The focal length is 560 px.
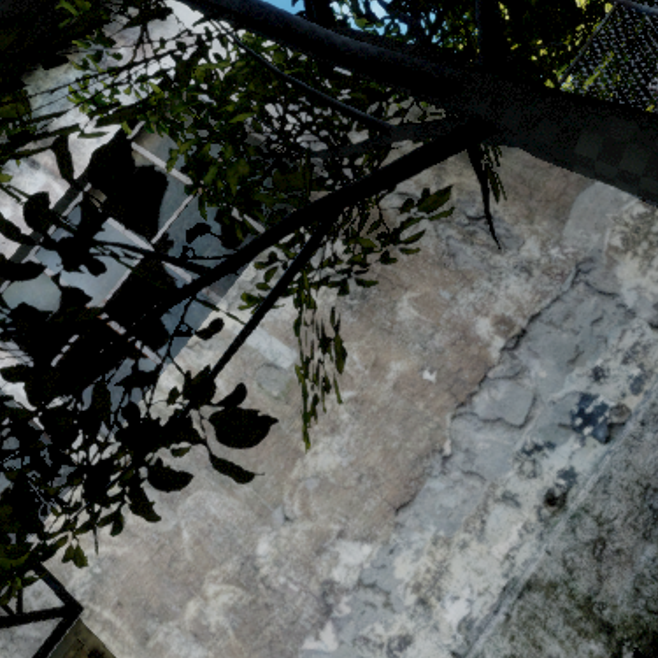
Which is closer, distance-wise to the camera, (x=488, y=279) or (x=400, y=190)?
(x=488, y=279)

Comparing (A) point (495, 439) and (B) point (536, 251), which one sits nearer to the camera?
(A) point (495, 439)

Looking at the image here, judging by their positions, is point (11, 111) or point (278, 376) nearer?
point (11, 111)

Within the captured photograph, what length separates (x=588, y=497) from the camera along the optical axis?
4473 mm

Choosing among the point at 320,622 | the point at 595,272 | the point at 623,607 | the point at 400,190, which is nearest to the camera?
the point at 623,607

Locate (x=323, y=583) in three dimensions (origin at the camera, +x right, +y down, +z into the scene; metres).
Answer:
(-0.03, 2.30, 4.87)

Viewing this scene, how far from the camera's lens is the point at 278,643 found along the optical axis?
4.80m

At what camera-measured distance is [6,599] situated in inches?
126

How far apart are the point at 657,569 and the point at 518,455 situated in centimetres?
143

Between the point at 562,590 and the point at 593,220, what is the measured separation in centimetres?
344

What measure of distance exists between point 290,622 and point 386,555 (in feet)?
3.45

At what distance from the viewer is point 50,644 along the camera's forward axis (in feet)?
17.5

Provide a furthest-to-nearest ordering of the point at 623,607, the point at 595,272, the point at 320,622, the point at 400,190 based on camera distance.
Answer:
the point at 400,190, the point at 595,272, the point at 320,622, the point at 623,607

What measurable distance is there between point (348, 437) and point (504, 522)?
1622 mm

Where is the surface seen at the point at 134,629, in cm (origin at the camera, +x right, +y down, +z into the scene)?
(-180, 283, 523)

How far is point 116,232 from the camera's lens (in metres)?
8.44

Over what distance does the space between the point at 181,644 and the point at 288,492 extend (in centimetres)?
168

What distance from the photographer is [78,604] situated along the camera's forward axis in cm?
545

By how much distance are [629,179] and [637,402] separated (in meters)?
3.28

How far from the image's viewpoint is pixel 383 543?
15.9ft

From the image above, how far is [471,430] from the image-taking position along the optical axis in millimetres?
4960

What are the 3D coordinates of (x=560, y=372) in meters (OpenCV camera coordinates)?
(2.13, 0.40, 4.91)

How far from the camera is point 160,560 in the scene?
5391mm
